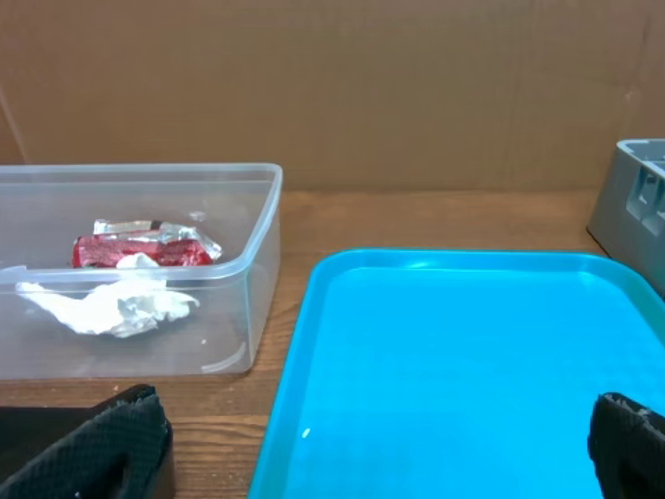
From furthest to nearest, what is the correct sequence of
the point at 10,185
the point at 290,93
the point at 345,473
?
the point at 290,93
the point at 10,185
the point at 345,473

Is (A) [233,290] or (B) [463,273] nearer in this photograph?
(A) [233,290]

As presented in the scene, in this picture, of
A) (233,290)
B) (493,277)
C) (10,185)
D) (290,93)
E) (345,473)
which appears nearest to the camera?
(345,473)

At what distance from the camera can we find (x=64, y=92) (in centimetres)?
60.4

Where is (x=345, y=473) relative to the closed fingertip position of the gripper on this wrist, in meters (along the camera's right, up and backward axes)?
(-0.001, -0.094, -0.162)

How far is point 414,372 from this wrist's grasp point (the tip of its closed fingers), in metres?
0.24

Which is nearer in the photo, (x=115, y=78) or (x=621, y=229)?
(x=621, y=229)

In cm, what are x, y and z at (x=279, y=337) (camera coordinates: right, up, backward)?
(-4.2, -7.1, -36.7)

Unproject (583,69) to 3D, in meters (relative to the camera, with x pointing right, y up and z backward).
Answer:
(0.307, 0.220, -0.519)

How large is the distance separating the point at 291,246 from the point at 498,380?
0.27 m

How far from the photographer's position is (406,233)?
0.51 m

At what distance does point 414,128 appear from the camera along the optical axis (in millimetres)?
576

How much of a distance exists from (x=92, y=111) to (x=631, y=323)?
66.0 cm

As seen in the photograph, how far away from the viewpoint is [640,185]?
1.304 feet

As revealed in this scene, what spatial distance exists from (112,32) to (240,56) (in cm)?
15.1

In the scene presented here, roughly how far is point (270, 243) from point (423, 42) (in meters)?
0.33

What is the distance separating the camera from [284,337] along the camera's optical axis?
1.209 ft

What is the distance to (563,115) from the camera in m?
0.55

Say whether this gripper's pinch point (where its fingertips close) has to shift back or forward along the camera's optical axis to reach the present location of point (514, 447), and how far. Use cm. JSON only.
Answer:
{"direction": "forward", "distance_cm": 16.6}

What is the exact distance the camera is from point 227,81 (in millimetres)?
573

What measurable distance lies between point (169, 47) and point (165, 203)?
23.3 cm

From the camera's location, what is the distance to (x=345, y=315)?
0.38 m

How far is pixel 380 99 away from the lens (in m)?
0.56

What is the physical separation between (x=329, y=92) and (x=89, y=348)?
394 mm

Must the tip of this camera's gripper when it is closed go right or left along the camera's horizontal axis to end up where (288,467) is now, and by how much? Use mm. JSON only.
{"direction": "left", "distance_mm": 34}

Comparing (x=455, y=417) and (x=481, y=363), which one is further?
(x=481, y=363)

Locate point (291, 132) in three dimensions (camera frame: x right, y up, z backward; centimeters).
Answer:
(-5.2, 15.3, -59.6)
